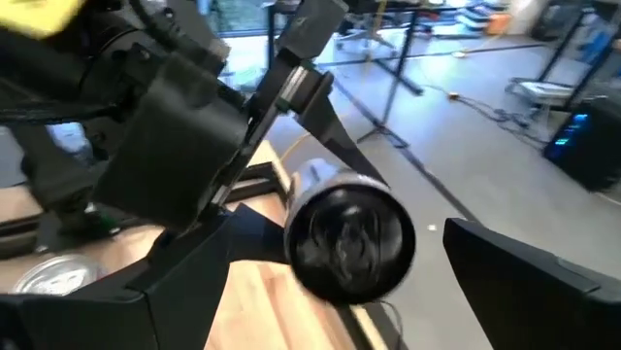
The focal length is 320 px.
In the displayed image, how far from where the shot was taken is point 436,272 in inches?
62.32

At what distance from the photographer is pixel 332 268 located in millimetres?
138

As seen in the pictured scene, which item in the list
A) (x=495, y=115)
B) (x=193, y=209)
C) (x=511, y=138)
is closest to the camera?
(x=193, y=209)

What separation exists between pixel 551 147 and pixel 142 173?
9.827ft

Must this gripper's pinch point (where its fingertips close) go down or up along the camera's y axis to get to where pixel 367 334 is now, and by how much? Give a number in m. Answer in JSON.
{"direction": "down", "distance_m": 0.229}

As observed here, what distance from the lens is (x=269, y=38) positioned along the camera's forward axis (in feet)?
8.092

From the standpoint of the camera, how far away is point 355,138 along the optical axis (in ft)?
7.795

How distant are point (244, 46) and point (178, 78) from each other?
356.5cm

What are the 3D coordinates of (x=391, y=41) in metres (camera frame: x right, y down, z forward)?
(0.902, -1.607, 3.776)

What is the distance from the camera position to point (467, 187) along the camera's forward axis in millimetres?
2095

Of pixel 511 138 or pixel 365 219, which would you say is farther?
pixel 511 138

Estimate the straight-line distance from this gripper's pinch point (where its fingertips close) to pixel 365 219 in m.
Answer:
0.030

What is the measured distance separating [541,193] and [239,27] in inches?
126.23

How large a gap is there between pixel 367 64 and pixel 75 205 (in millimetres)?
3336

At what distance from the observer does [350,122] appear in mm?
2547

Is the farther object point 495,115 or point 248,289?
point 495,115

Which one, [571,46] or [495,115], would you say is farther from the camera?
[571,46]

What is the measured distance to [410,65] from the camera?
347.3 cm

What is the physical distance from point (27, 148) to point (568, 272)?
58.0 cm

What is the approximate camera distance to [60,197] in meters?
0.470

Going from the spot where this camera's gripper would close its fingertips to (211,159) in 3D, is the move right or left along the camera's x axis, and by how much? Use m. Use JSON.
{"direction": "left", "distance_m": 0.046}

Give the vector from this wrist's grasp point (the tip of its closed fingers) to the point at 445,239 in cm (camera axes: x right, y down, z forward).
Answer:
(3.4, 0.4, -0.2)

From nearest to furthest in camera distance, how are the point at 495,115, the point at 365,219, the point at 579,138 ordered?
the point at 365,219, the point at 579,138, the point at 495,115

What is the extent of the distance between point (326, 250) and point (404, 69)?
350.9cm

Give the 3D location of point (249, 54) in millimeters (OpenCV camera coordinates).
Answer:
(-677, -1211, 3171)

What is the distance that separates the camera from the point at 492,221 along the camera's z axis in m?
1.894

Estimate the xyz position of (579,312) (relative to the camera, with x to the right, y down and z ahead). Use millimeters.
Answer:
(50, 26, 59)
